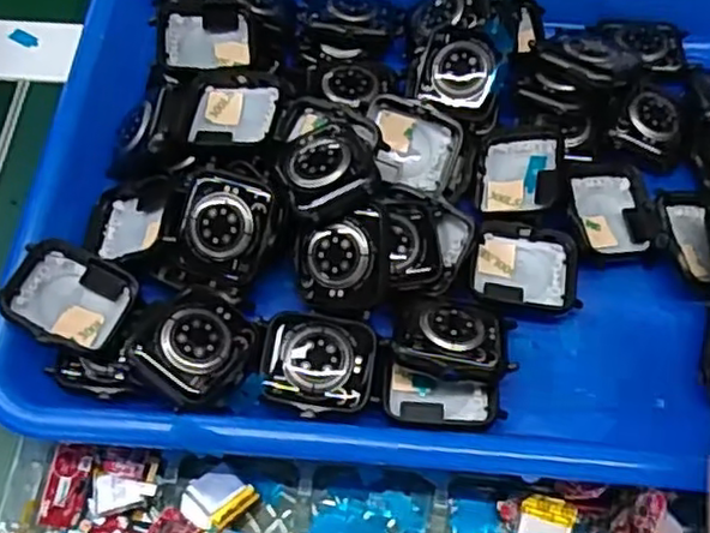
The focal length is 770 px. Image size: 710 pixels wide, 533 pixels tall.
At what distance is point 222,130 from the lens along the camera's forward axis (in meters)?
0.316

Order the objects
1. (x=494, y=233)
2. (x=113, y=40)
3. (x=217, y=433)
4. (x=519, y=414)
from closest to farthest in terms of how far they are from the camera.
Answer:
(x=217, y=433)
(x=519, y=414)
(x=494, y=233)
(x=113, y=40)

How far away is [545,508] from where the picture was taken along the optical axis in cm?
27.3

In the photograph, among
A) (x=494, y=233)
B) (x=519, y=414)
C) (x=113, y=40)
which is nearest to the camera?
(x=519, y=414)

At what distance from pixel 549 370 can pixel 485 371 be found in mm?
33

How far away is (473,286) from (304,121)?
95 mm

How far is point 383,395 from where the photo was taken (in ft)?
0.911

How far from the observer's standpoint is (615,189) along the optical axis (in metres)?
0.328

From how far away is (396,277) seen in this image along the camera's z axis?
0.291 meters

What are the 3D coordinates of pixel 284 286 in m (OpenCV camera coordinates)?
(-0.028, 0.008, 0.305)

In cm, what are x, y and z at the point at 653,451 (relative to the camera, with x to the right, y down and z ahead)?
(10.6, 6.6, 27.5)

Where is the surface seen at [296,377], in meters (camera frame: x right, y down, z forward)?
(-0.020, 0.039, 0.273)

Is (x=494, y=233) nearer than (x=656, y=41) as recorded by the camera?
Yes

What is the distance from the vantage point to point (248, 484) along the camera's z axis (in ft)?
0.907

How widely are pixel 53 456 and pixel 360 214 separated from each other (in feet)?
0.462

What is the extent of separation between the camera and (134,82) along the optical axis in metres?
0.358

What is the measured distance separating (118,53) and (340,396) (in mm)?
192

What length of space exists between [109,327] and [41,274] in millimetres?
31

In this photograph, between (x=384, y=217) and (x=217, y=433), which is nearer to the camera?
(x=217, y=433)

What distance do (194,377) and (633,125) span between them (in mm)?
211

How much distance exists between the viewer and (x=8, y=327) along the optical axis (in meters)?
0.275

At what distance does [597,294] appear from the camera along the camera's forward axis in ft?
1.024

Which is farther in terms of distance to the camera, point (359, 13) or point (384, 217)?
point (359, 13)
